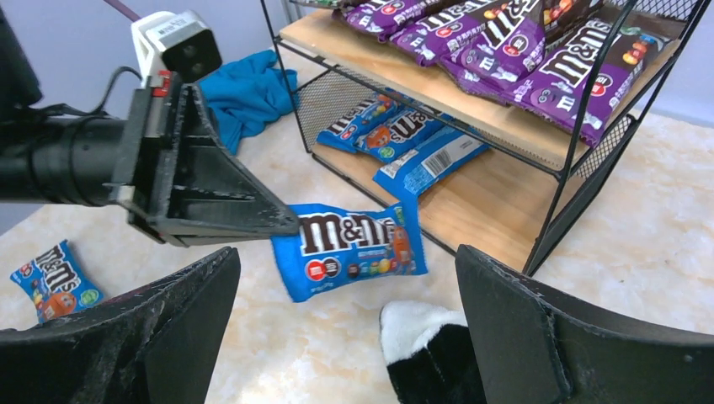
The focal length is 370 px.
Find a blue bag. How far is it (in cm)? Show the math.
Location: (434, 159)
Endpoints: (418, 145), (441, 179)
Span in the image = sqrt((441 - 418)**2 + (179 - 145)**2) = 41 px
Actual span ~ 4.6 cm
Distance = focal length * actual span / span in the image = 370 * 4.6 / 41 = 41.5 cm
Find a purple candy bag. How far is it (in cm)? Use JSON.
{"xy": [546, 93], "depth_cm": 21.1}
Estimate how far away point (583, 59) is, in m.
0.222
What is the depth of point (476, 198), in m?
0.379
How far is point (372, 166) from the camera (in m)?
0.428
